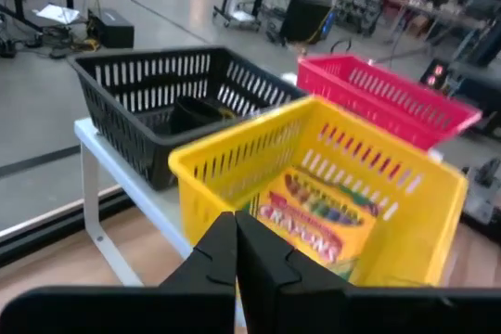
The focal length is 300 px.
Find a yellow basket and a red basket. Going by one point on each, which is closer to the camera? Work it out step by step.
Yellow basket: pixel (307, 134), depth ≈ 22.7 cm
Red basket: pixel (437, 111), depth ≈ 30.0 cm
Depths: 22.7 < 30.0
Closer: yellow basket
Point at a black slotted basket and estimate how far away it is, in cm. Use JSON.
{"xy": [134, 82], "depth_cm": 23.7}
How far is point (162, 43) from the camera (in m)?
2.790
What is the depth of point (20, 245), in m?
0.275
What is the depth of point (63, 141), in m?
1.604
